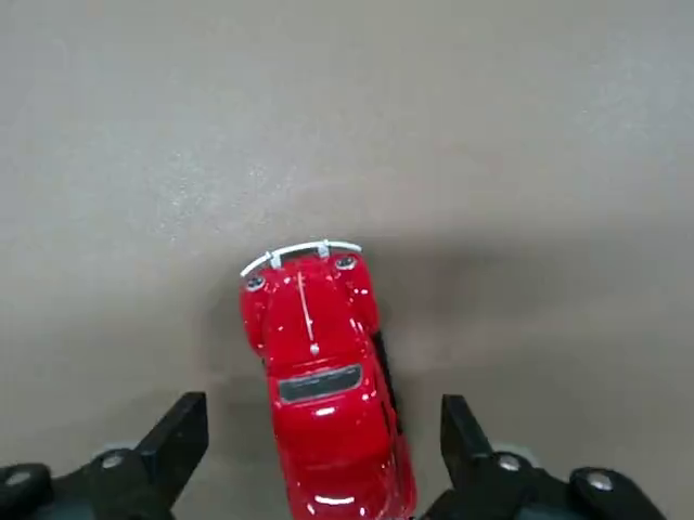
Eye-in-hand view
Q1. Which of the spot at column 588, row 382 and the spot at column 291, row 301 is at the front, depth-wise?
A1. The spot at column 291, row 301

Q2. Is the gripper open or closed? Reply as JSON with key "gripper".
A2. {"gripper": "open"}

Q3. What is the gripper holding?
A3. The gripper isn't holding anything.

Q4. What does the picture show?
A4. A shiny red toy car sits on a plain beige-grey surface between two black gripper fingers.

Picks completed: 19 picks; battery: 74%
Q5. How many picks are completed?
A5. 19 picks

